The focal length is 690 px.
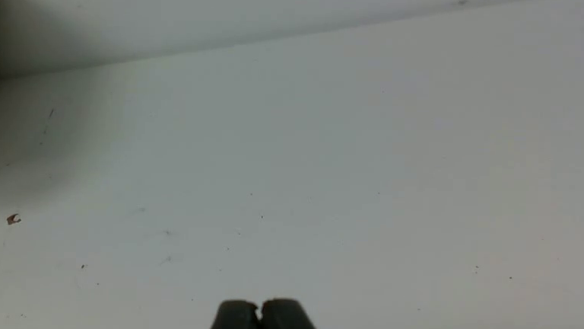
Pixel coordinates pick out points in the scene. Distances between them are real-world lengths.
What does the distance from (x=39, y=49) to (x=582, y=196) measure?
431 millimetres

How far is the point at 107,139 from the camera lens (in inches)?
18.88

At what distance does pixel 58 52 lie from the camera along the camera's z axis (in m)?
0.58

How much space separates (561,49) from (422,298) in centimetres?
27.3

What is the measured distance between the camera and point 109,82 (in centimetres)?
55.3

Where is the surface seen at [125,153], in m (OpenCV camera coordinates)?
(-0.113, -0.008, 0.464)

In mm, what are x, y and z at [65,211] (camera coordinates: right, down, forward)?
(-140, 29, 415)

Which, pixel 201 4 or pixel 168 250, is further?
pixel 201 4

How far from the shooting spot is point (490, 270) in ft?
1.13

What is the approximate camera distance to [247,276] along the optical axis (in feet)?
1.16

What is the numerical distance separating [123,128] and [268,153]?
117 millimetres

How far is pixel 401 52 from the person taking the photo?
1.782 feet

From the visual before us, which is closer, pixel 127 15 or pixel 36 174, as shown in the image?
pixel 36 174

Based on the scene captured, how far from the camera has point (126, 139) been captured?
1.565 feet

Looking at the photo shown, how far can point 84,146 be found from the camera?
47.5 centimetres

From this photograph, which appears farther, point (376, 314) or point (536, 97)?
point (536, 97)

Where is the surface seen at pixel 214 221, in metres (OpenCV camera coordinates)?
(-0.044, 0.033, 0.394)

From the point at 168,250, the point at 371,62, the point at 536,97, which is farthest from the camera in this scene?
the point at 371,62

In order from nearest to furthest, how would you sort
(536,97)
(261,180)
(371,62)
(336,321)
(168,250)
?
1. (336,321)
2. (168,250)
3. (261,180)
4. (536,97)
5. (371,62)

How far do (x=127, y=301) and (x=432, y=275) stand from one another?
0.15m

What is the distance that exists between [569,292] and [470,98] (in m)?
0.18

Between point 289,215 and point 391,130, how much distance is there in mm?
103

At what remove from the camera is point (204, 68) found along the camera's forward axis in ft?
1.82
